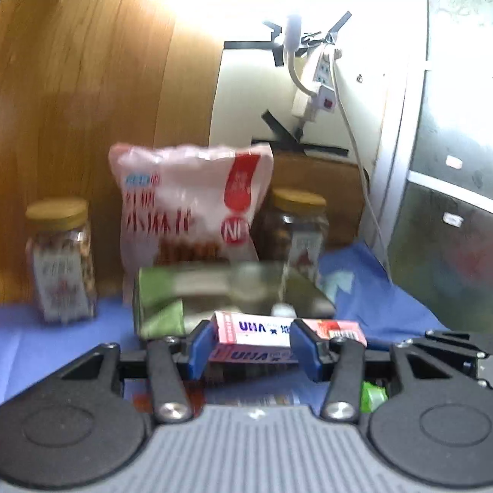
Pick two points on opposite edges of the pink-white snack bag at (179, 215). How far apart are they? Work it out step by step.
Real size: about 20.6 cm
Edge pixels: (120, 223), (260, 206)
Size in the image = sqrt((260 - 120)^2 + (223 - 206)^2) = 141 px
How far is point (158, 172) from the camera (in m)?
0.345
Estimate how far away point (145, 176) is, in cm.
34.1
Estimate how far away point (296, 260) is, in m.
0.451
